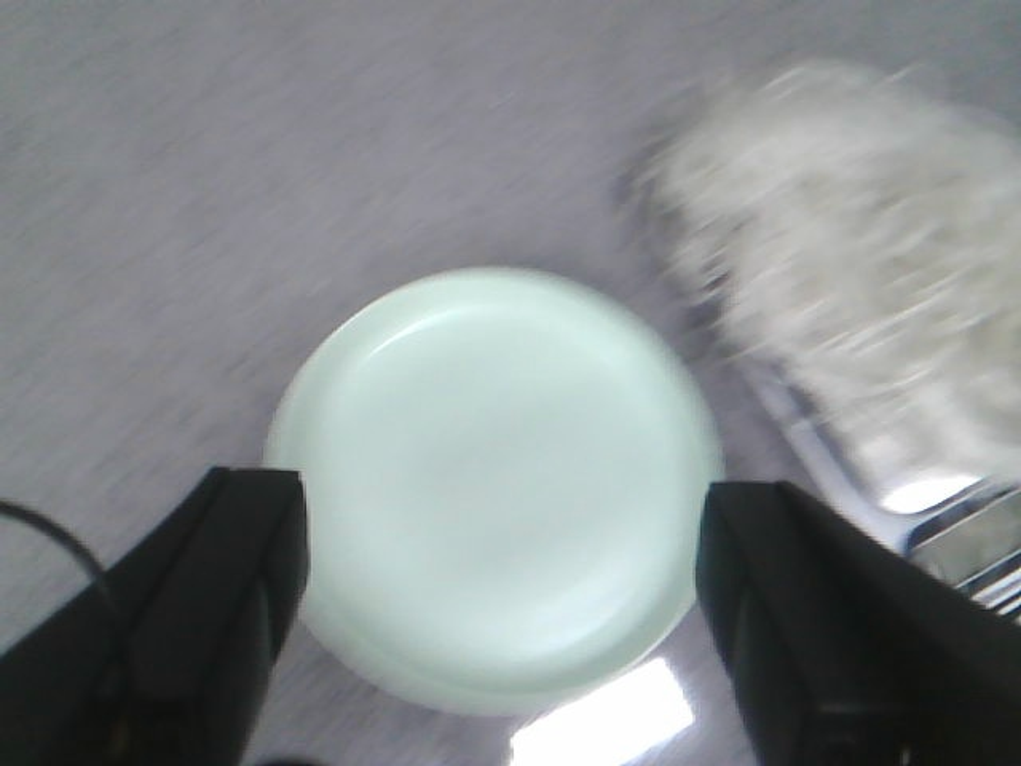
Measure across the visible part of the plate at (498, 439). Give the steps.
True span ~ 18.3 cm
Edges: (447, 272), (552, 702)
Span in pixels = sqrt((552 - 447)**2 + (702 - 272)**2) = 443 px
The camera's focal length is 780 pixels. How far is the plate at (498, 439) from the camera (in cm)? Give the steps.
Depth = focal length * true span / span in pixels = 780 * 18.3 / 443 = 32.2 cm
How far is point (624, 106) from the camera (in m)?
0.408
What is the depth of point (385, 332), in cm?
35.3
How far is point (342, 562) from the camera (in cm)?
32.8
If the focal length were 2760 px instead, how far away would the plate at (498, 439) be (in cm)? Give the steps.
Depth = focal length * true span / span in pixels = 2760 * 18.3 / 443 = 114.0 cm
